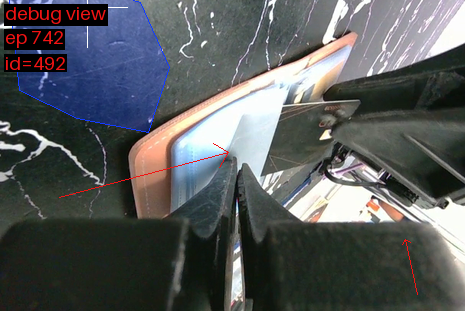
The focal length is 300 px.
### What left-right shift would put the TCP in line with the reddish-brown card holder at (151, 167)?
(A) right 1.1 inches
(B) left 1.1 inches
B

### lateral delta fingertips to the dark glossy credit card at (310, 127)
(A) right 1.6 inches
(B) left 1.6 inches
A

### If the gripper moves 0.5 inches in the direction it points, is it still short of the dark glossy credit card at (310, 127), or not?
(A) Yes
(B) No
A

